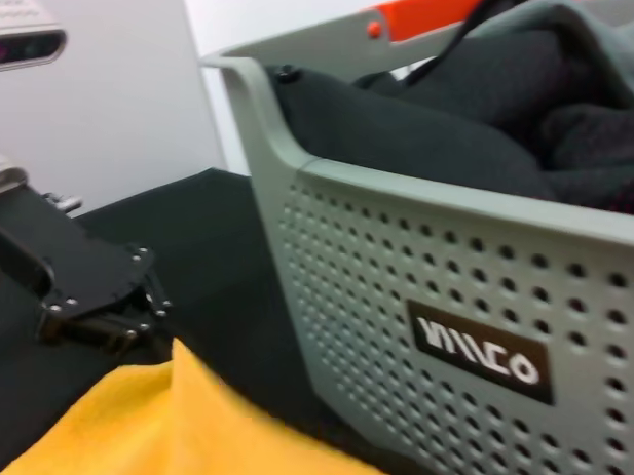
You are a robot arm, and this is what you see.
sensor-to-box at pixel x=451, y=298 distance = 20.1 centimeters
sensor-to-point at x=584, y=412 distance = 17.5 centimeters
